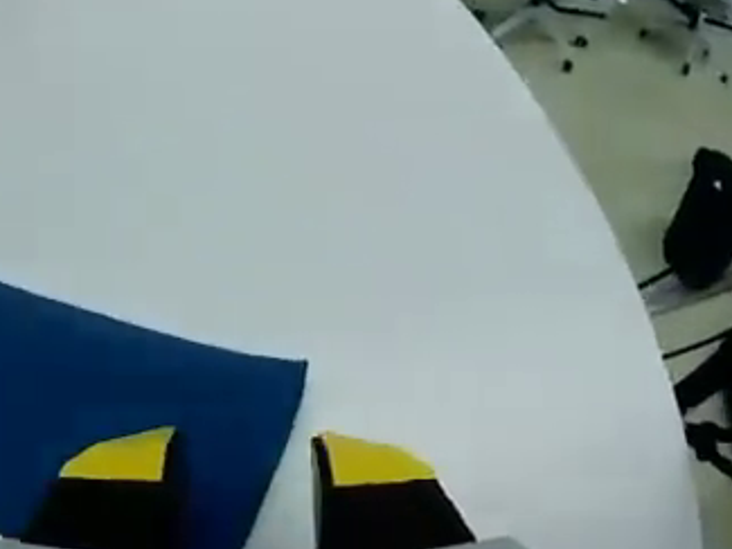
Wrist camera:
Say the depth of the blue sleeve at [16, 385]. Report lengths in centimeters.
Its depth is about 14.3 centimeters.
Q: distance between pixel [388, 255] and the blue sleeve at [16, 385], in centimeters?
Approximately 15.7 centimeters.
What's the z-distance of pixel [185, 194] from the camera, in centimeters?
21.0 centimeters.
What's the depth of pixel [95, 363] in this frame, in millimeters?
Roughly 153 millimeters.
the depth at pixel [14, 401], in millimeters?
About 139 millimeters.
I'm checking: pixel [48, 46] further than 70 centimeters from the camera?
no
